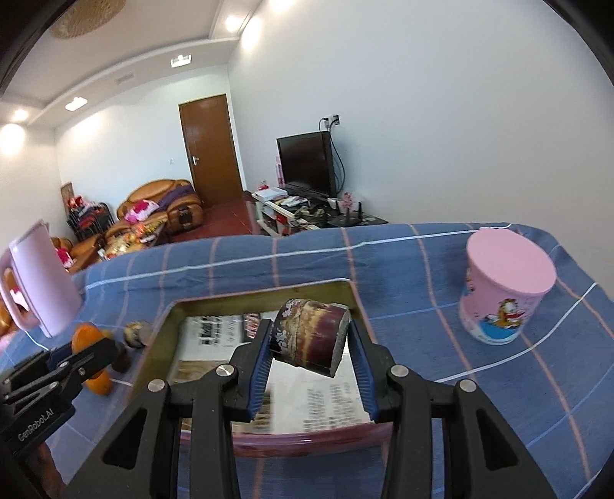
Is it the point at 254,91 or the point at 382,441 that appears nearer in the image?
the point at 382,441

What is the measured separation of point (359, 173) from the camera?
4.505 feet

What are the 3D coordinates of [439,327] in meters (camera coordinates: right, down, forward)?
(0.136, 0.066, 0.214)

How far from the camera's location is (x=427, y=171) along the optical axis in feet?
3.08

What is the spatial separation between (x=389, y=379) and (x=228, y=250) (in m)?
0.27

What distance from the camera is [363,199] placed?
1.43 meters

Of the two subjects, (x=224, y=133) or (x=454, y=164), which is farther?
(x=224, y=133)

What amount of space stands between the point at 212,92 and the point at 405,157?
403.6 cm

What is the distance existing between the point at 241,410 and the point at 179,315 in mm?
218

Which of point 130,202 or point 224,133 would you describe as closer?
point 130,202

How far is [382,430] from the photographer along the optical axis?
110mm

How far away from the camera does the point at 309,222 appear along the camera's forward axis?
4.679 ft

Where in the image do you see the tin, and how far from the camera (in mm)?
[165,318], 210 mm

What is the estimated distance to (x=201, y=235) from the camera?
9.177 feet

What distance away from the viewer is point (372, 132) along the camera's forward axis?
1142 millimetres

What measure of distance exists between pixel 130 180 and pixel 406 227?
175.68 inches

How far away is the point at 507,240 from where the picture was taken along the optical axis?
0.18 meters

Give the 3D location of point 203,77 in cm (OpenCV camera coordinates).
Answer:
(-193.1, -338.9, 293.1)
